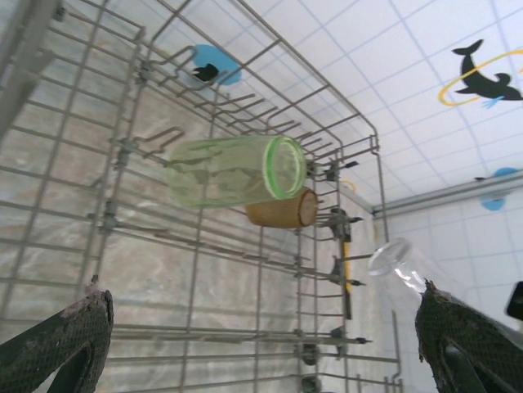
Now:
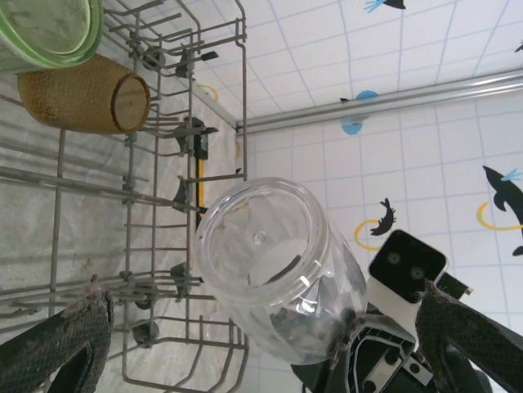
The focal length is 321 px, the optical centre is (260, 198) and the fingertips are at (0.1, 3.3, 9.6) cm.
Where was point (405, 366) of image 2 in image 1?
out of view
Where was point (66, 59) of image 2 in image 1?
[290, 194]
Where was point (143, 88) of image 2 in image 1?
[314, 197]
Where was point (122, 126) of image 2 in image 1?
[303, 223]
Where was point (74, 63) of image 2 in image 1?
[293, 195]
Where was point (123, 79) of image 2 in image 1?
[305, 194]
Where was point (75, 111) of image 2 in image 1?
[275, 216]
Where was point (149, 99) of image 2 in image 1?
[317, 203]
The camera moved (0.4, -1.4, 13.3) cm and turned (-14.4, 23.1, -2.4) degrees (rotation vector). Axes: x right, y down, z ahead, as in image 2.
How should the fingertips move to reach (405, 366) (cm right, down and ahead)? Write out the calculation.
Match in image 1: out of view, so can't triangulate
Depth by eye ≈ 19.5 cm
Right of the camera = (x − centre x) × depth ÷ focal length = (405 − 260) × 19.5 ÷ 321 = 8.8 cm
Down from the camera = (y − centre y) × depth ÷ focal length = (366 − 198) × 19.5 ÷ 321 = 10.2 cm
Offset = (right, down, depth) − fingertips = (8.8, 10.2, 19.5) − (0.1, 3.3, 9.6) = (8.7, 6.9, 9.9) cm
Between the fingers? no
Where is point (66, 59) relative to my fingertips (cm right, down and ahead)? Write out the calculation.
Match in image 1: (290, 194)
Lens distortion: small
With the camera's turn undone = (290, 194) rotated by (14.4, -23.1, 2.4) degrees = (157, 106)
Parallax in x = 157 − 66 = 91 px
Pixels from centre = 157 − 260 = -103 px
Depth = (focal length × move right − pixels from centre × move ahead) ÷ parallax = (321 × 0.4 − (-103) × 13.3) ÷ 91 = (128.4 − (-1369.9)) ÷ 91 = 1498.3 ÷ 91 = 16.5 cm
Right of the camera = (x − centre x) × depth ÷ focal length = (66 − 260) × 16.5 ÷ 321 = -10.0 cm
Down from the camera = (y − centre y) × depth ÷ focal length = (59 − 198) × 16.5 ÷ 321 = -7.1 cm
Offset = (right, down, depth) − fingertips = (-10.0, -7.1, 16.5) − (0.1, 3.3, 9.6) = (-10.1, -10.4, 6.9) cm
Between the fingers? no
